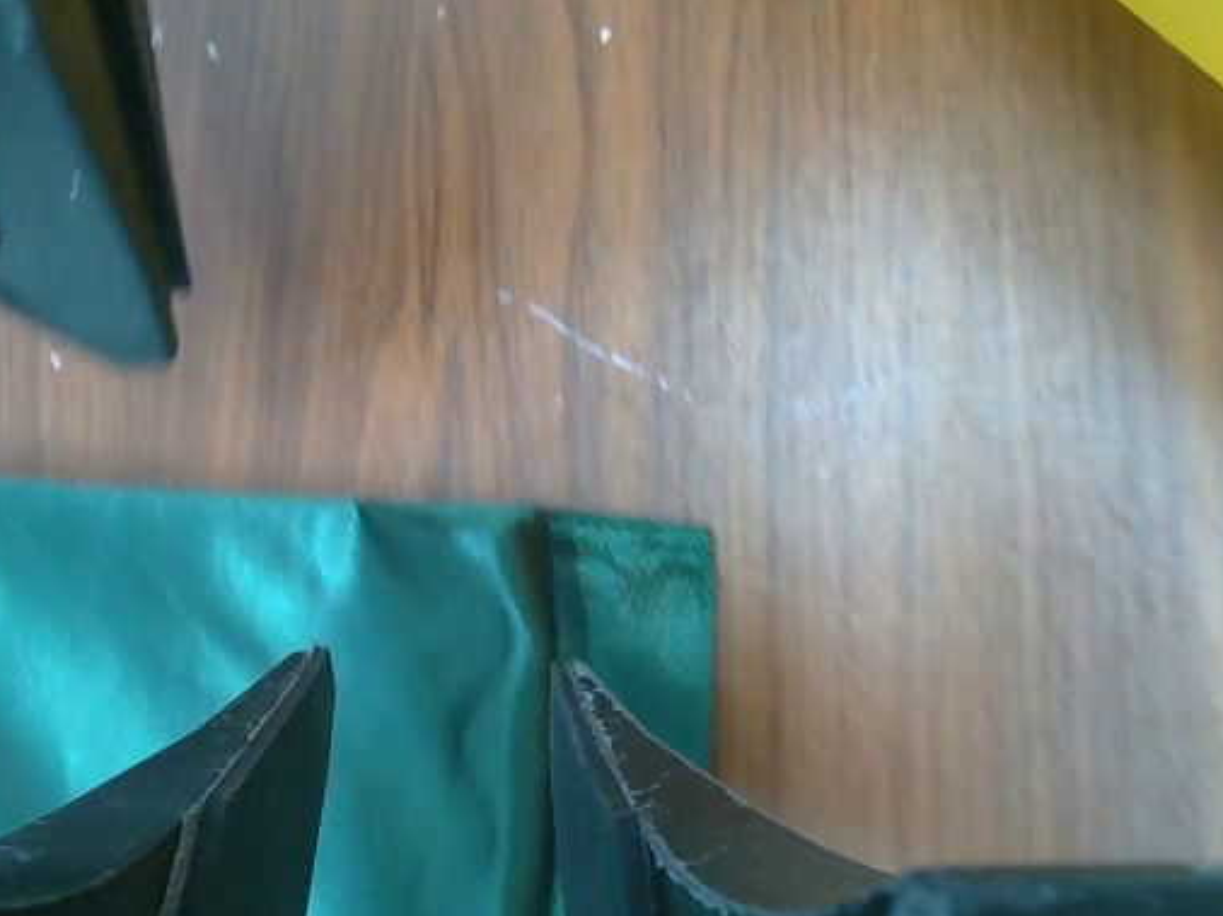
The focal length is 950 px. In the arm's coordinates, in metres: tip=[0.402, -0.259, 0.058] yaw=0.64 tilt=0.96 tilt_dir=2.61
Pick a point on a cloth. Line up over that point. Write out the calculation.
Cloth: pixel (18, 636)
Going straight down, the gripper lands at: (536, 656)
Offset right in the image ≈ -0.142 m
Offset up in the image ≈ -0.004 m
Image right, in the arm's axes = (cos(yaw), sin(yaw)) = (cos(0.64), sin(0.64)) = (0.802, 0.597)
Image up, in the arm's axes = (-sin(yaw), cos(yaw)) = (-0.597, 0.802)
Move = offset right × image right + offset up × image up = -0.142 × (0.802, 0.597) + (-0.004) × (-0.597, 0.802) = (-0.111, -0.088) m
Target = tip + move = (0.402, -0.259) + (-0.111, -0.088) = (0.291, -0.347) m
Distance to move = √((-0.111)² + (-0.088)²) = 0.142 m
Lined up before moving (within 0.02 m)? 0.142 ≥ 0.02, so no
